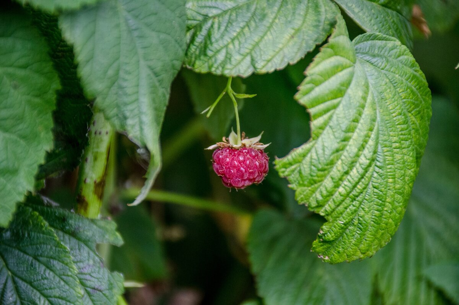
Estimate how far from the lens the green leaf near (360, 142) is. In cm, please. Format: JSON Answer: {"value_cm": 17.3}
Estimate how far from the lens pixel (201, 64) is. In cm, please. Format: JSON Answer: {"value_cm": 17.3}
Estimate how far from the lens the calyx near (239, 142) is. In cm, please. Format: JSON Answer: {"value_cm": 19.4}
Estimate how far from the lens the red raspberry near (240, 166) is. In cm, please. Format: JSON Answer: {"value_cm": 18.9}
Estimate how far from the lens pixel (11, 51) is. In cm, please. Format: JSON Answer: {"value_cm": 16.2}
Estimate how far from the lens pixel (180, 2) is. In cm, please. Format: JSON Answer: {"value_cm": 16.8}
